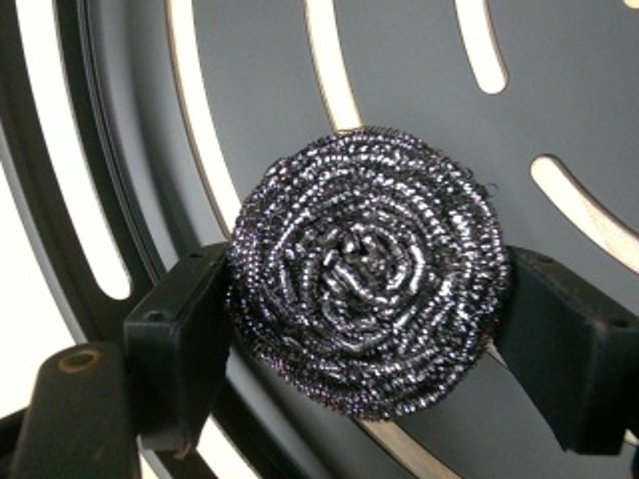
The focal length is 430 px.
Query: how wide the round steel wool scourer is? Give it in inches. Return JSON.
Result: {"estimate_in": 1.9}
